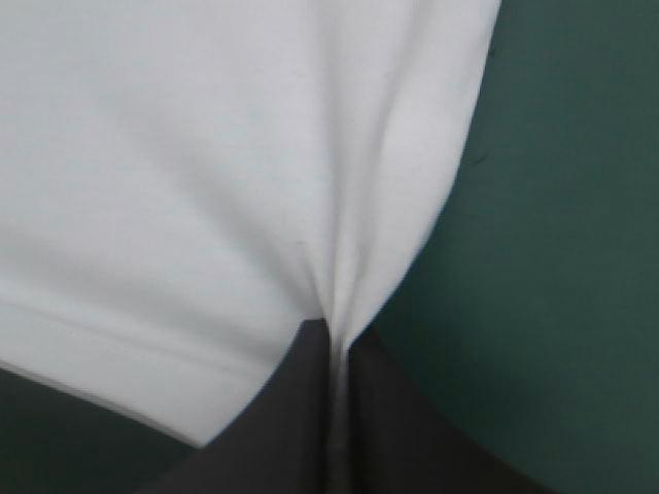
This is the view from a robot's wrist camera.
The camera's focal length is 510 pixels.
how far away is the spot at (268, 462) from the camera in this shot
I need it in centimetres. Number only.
6.6
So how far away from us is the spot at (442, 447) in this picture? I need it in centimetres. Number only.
7.0
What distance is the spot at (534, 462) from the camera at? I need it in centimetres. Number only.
18.6
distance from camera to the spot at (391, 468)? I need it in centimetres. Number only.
6.4
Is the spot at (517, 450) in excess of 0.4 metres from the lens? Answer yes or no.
No.
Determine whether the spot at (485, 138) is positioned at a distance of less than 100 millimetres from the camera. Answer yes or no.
No.
